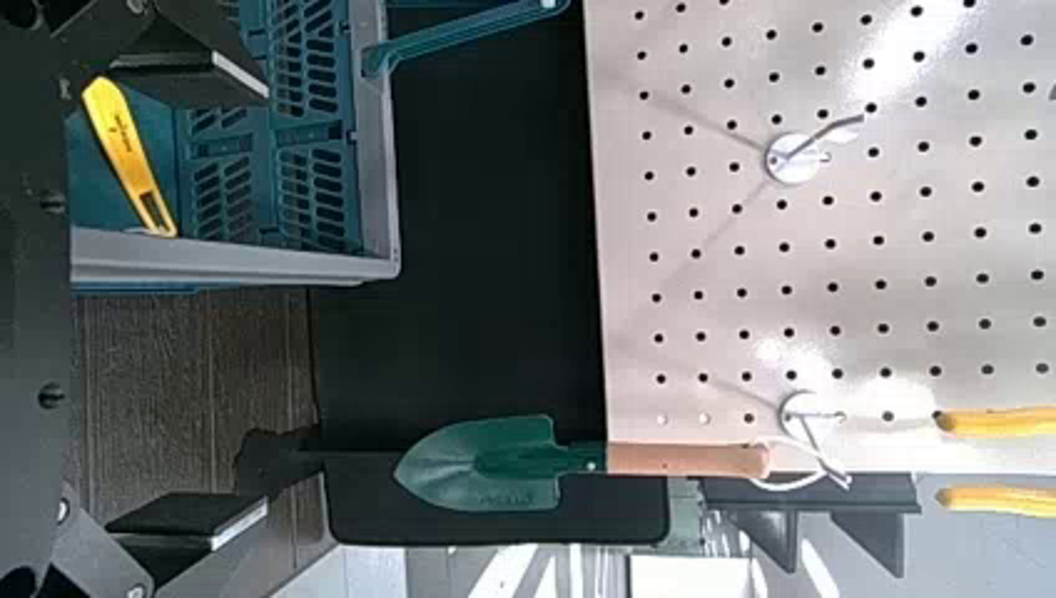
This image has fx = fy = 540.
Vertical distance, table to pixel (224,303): 88 millimetres
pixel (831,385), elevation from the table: 30 millimetres
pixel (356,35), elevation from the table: 130 millimetres
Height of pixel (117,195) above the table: 169 millimetres
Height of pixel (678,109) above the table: 23 millimetres
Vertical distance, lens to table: 422 millimetres
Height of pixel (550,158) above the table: 0 millimetres
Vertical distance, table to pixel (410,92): 0 millimetres
